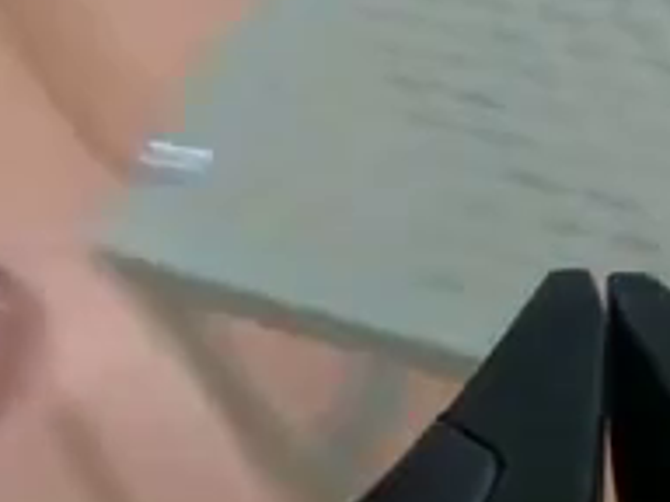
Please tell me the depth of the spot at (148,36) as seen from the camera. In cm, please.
46.1 cm
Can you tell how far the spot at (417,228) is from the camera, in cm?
20.9 cm
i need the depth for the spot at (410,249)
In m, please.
0.207 m
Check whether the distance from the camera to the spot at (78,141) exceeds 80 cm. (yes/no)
no
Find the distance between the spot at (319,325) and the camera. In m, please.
0.212 m
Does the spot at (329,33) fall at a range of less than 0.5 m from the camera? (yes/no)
yes
